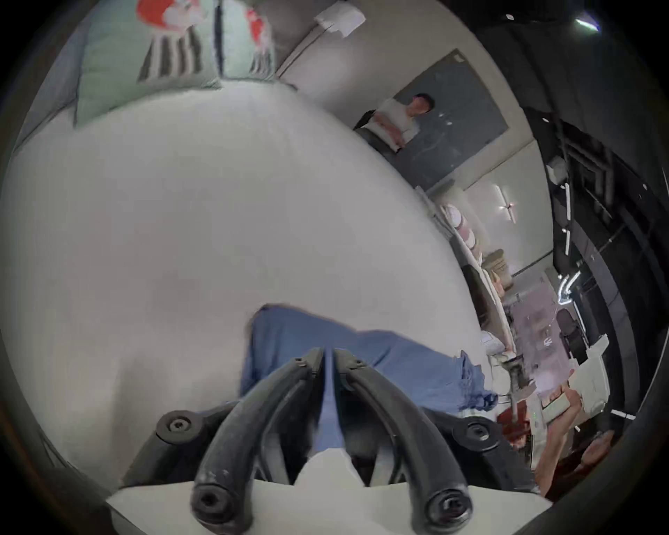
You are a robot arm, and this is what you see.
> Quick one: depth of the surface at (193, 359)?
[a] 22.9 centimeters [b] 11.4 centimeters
[b] 11.4 centimeters
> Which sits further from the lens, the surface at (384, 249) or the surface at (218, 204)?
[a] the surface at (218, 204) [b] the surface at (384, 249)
[b] the surface at (384, 249)
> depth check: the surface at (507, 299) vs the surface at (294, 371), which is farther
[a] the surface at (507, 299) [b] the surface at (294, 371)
[a] the surface at (507, 299)
